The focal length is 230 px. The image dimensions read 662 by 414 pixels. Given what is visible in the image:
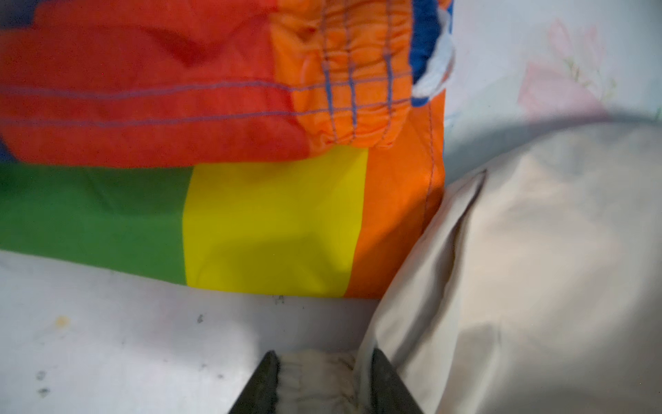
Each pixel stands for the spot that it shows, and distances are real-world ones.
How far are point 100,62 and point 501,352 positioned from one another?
21.4 cm

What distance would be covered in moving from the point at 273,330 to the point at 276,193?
67 millimetres

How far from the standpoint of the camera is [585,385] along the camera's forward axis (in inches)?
5.61

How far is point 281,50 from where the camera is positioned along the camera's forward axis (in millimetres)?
66

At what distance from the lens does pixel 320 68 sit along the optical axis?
67 millimetres

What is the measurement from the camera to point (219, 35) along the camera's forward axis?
67 mm

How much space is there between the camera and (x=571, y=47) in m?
0.175

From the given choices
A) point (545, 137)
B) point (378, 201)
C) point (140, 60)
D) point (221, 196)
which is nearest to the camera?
point (140, 60)

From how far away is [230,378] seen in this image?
11.1cm

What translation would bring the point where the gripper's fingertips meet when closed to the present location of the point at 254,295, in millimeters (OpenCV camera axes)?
(-33, -18, 20)

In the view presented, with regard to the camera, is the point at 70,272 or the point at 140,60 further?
the point at 70,272

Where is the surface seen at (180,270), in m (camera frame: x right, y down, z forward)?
(-0.055, 0.017, 0.090)

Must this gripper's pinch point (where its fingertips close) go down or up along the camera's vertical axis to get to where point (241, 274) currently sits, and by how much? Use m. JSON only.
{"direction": "up", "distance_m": 0.031}

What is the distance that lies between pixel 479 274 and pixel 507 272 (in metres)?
0.019

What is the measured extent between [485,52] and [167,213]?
202mm

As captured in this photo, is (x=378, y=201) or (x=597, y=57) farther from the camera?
(x=597, y=57)

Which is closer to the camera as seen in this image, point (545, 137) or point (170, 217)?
point (170, 217)

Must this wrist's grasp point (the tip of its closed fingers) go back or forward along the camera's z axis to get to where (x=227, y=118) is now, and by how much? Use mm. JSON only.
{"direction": "back", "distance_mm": 30}

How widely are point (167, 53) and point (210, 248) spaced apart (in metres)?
0.058

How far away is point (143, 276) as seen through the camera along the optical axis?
92 mm

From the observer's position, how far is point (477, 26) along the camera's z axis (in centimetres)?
14.9

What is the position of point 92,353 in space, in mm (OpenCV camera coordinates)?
(-96, 51, 97)

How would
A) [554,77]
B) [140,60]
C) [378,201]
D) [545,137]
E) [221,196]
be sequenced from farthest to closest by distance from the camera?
[554,77] → [545,137] → [378,201] → [221,196] → [140,60]

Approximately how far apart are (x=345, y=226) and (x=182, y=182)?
6.3 centimetres

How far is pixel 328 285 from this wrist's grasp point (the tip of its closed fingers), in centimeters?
2.7

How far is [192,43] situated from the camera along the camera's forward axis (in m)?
0.065

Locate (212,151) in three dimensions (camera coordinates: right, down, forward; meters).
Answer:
(-0.032, -0.019, 0.067)
